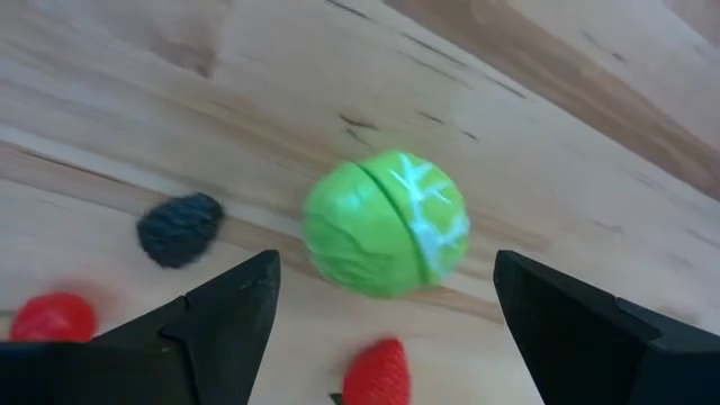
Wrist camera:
the fingertips are the origin. camera axes are x right, y down, z forward. where is the green ball, in centimeters? (-0.4, -1.4, -0.8)
Give me the signed offset of the dark berry from the camera along each of the axes x right, y down, z forward, in centimeters. (-5.8, 0.8, 11.6)
